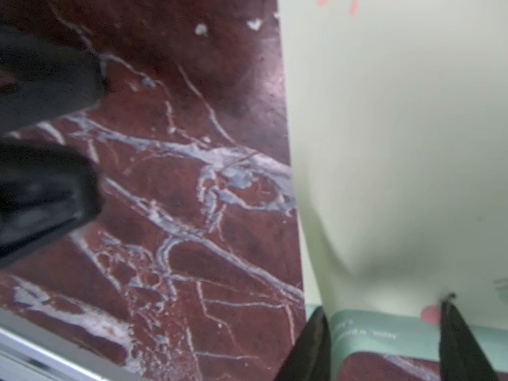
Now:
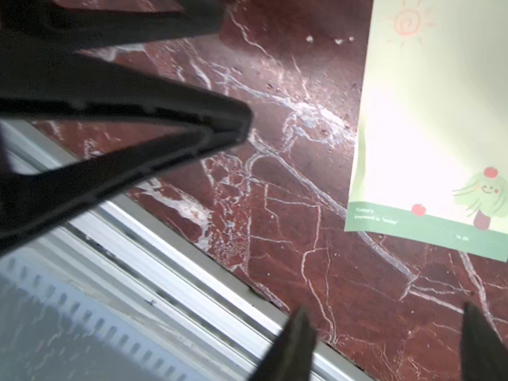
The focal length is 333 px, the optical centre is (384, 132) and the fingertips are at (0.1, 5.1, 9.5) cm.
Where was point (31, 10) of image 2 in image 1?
out of view
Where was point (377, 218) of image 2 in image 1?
[362, 331]
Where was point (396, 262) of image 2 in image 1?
[427, 374]
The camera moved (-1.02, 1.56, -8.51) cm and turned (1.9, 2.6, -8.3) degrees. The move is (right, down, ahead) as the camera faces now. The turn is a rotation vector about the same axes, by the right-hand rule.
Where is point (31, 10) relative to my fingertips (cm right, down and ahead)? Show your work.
In image 1: out of view, so can't triangulate
Depth by eye ≈ 12.2 cm
Right of the camera ≈ -13.0 cm
Down from the camera ≈ -4.2 cm
Offset = (right, down, depth) − fingertips = (-13.0, -4.2, 12.2) − (0.1, 5.1, 9.5) = (-13.1, -9.3, 2.7) cm
Is that point where the fingertips would close? no
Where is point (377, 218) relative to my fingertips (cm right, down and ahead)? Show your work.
In image 1: (362, 331)
Lens distortion: small
With the camera's turn undone = (362, 331) rotated by (-1.9, -2.6, 8.3) degrees = (316, 341)
Parallax in y = 341 − 218 = 123 px
Pixels from centre = 341 − 132 = 209 px
Depth = (focal length × move down − pixels from centre × move ahead) ÷ parallax = (333 × 1.56 − 209 × (-8.51)) ÷ 123 = (519.48 − (-1778.59)) ÷ 123 = 2298.07 ÷ 123 = 18.7 cm
Right of the camera ≈ -0.4 cm
Down from the camera ≈ 4.5 cm
Offset = (right, down, depth) − fingertips = (-0.4, 4.5, 18.7) − (0.1, 5.1, 9.5) = (-0.5, -0.6, 9.2) cm
Is that point where the fingertips would close? no
